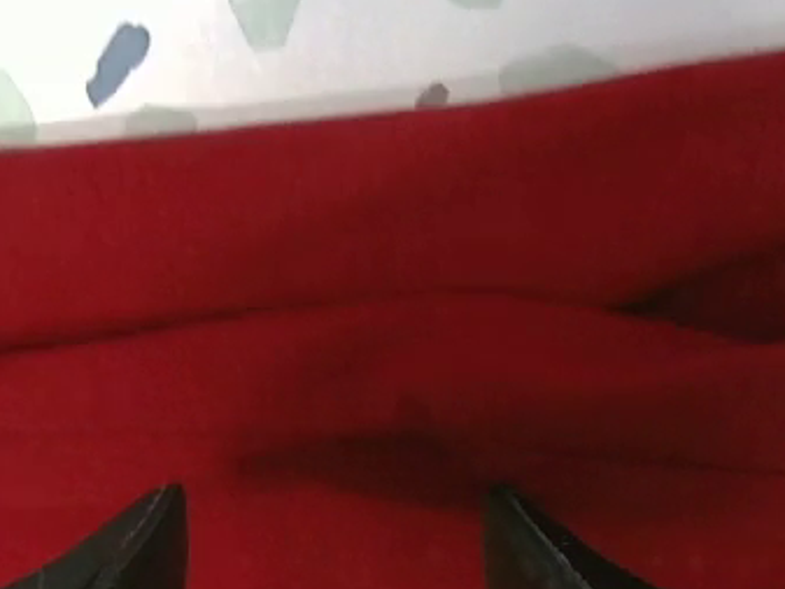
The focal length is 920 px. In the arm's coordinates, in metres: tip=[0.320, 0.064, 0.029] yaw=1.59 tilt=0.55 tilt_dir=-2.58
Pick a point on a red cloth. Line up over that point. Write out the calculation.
Red cloth: pixel (737, 310)
Where the gripper would land: (358, 463)
Gap right in the image ≈ 0.058 m
Gap up in the image ≈ 0.034 m
Image right, in the arm's axes = (cos(yaw), sin(yaw)) = (cos(1.59), sin(1.59)) = (-0.019, 1.000)
Image up, in the arm's axes = (-sin(yaw), cos(yaw)) = (-1.000, -0.019)
Move = gap right · image right + gap up · image up = 0.058 · (-0.019, 1.000) + 0.034 · (-1.000, -0.019) = (-0.035, 0.057) m
Target = tip + move = (0.320, 0.064) + (-0.035, 0.057) = (0.285, 0.121) m
Length of the move = √((-0.035)² + 0.057²) = 0.067 m
Lined up before the move (within 0.02 m)? 0.067 ≥ 0.02, so no
